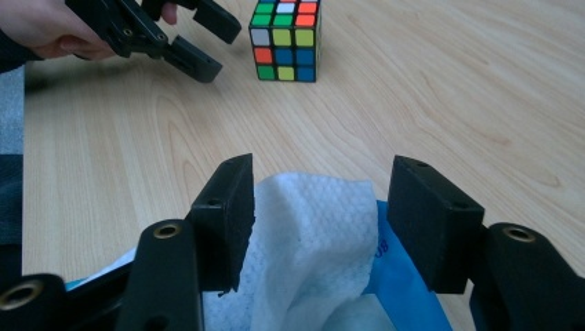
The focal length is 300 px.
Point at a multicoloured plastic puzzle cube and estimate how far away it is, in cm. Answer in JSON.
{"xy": [284, 24], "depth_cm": 23.9}
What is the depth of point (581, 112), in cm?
23.8
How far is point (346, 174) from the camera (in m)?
0.223
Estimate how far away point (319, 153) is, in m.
0.235
